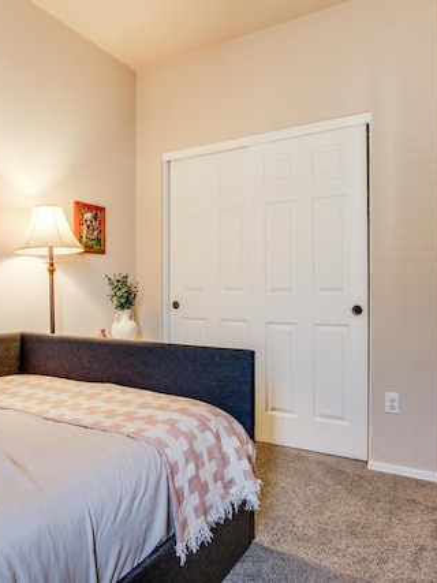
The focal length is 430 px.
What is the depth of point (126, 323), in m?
2.818
